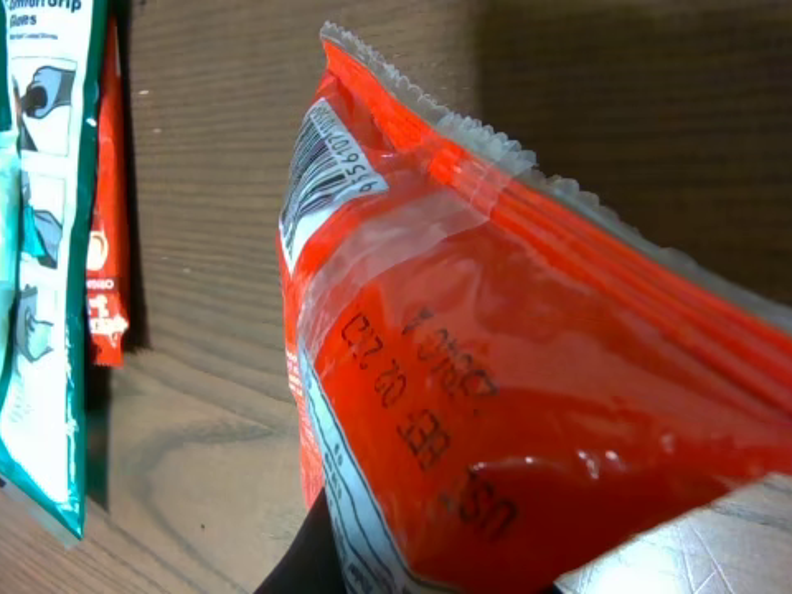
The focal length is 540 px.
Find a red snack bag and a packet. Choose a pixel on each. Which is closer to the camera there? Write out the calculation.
Red snack bag: pixel (109, 249), depth ≈ 22.1 cm
Packet: pixel (550, 386), depth ≈ 6.6 cm
Compare the depths: 6.6 < 22.1
Closer: packet
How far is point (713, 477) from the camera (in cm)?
6.2
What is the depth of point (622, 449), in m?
0.062
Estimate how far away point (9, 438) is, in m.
0.265
